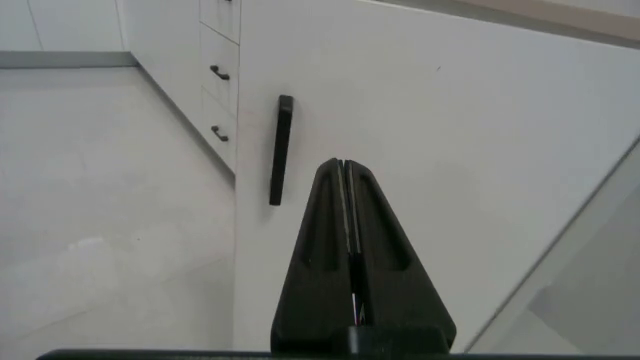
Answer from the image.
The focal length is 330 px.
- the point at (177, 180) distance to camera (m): 1.30
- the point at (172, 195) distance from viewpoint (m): 1.22
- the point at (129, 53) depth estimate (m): 1.92
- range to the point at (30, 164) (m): 1.22
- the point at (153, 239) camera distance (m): 1.03
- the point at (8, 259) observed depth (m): 0.88
